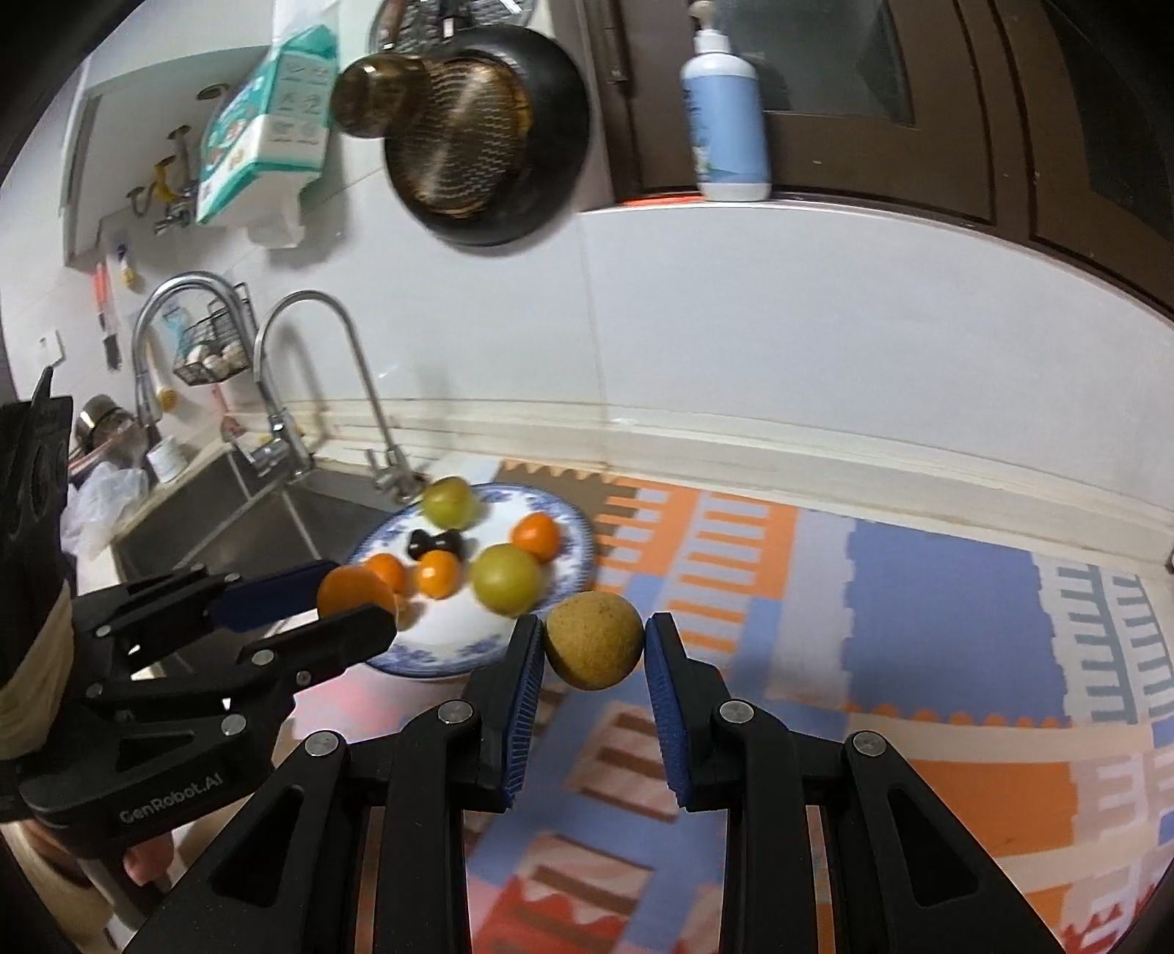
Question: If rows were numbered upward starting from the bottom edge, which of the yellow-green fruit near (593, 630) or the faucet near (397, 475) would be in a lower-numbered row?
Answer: the yellow-green fruit

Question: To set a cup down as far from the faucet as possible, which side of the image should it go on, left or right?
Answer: right

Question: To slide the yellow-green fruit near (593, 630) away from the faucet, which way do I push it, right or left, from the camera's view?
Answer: right

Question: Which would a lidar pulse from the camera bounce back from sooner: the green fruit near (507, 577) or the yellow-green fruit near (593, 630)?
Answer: the yellow-green fruit

